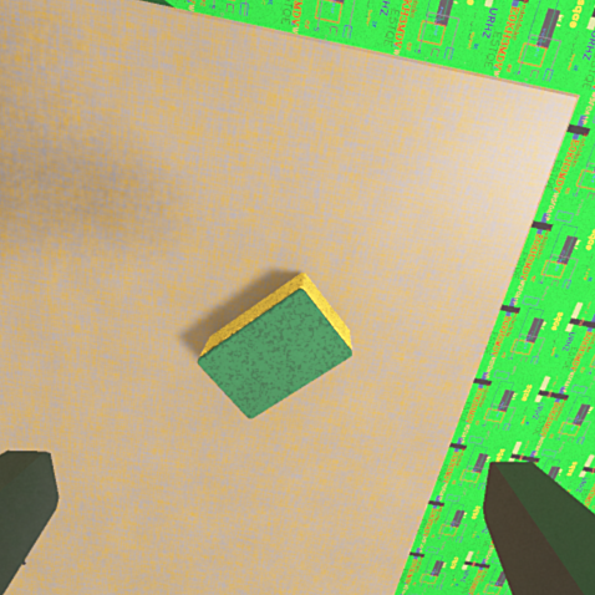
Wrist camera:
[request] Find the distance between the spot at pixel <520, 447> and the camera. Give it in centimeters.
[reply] 136.6 centimeters or so.
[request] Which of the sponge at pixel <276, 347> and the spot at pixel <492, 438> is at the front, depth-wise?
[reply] The closer one is the sponge at pixel <276, 347>.
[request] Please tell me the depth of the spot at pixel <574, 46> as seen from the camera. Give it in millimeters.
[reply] Close to 987 millimeters.
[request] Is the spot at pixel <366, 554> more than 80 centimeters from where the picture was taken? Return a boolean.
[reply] false
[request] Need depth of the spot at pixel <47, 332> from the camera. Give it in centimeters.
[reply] About 35.5 centimeters from the camera.
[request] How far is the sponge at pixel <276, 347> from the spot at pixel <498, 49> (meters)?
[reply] It's about 1.006 meters.
